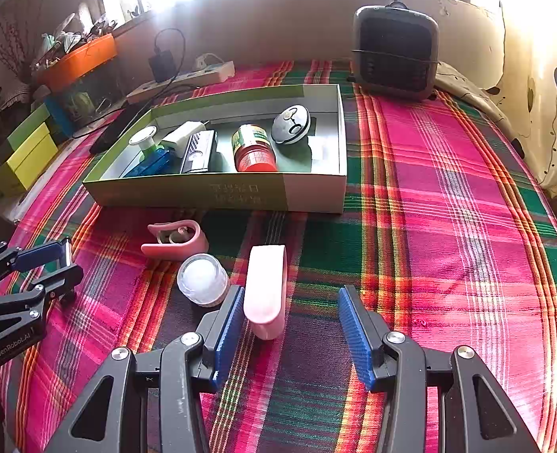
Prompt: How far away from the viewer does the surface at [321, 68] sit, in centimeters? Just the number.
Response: 38.2

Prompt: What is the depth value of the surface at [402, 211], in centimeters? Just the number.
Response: 15.6

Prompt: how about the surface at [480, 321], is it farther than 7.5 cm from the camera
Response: yes

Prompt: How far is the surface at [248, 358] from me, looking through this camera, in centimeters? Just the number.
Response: 11.3

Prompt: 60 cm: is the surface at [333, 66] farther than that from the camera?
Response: no

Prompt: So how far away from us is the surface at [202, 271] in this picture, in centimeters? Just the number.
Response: 12.9

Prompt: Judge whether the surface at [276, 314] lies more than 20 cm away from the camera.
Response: no

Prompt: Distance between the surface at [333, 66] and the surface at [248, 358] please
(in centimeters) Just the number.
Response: 47.7

